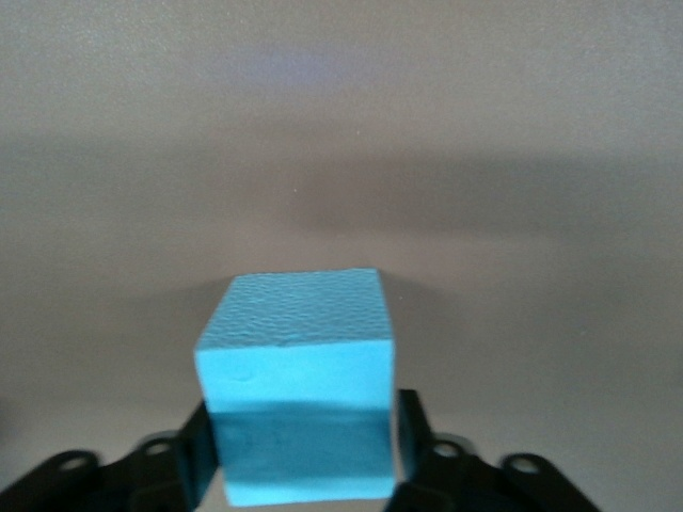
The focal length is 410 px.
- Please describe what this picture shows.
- The picture shows a light blue block positioned between the two black fingers of a gripper, above or on a plain greyish surface.
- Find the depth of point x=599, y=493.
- Point x=599, y=493 appears at a camera distance of 219 millimeters.
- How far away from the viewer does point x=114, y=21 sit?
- In camera coordinates, point x=114, y=21 has a depth of 137 millimeters.
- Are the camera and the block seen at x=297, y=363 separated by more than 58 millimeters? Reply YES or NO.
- YES.
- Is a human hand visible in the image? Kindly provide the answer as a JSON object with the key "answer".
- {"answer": "no"}
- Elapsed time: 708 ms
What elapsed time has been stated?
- 708 ms
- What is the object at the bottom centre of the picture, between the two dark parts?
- It is a light blue block with a textured top face.
